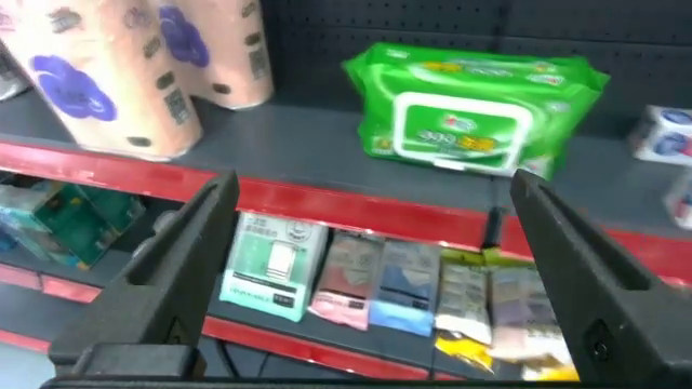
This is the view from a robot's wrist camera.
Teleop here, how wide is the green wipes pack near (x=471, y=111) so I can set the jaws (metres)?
0.108

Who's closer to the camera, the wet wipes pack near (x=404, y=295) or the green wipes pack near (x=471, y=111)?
green wipes pack

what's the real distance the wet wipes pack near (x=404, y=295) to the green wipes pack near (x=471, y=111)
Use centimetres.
43.8

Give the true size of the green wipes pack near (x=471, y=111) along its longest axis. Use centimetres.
18.3

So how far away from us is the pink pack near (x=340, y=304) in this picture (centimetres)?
66.6

